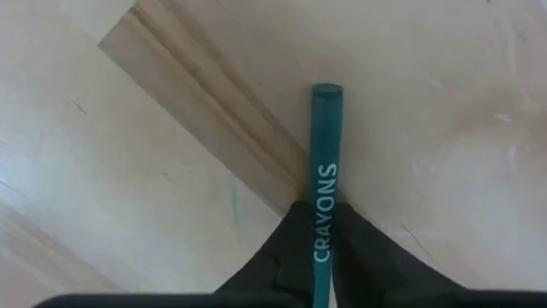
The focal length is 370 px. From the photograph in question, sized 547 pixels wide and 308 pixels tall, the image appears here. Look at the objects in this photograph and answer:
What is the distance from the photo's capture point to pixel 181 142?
95 mm

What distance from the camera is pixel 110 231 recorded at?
104 millimetres

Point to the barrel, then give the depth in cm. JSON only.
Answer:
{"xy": [323, 233], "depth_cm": 9.4}

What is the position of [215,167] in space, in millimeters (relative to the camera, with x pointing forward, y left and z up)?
(98, 15, -4)

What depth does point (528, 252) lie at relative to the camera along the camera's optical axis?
11.2 cm

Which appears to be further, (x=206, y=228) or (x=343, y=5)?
(x=206, y=228)

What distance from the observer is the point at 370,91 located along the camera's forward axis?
91 mm

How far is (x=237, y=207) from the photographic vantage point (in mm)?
102

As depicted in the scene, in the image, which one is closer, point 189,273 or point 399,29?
point 399,29

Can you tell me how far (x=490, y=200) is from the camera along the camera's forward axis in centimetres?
10.4

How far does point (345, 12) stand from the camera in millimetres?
84

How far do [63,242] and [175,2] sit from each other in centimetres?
7.3

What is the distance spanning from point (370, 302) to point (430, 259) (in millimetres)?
59

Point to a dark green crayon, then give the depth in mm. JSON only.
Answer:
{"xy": [325, 175], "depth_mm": 94}

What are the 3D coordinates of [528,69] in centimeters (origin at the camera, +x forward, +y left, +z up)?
(9.0, -6.3, 2.1)

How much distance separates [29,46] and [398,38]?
0.278 ft

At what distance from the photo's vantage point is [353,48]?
0.285ft

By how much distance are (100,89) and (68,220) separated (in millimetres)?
39
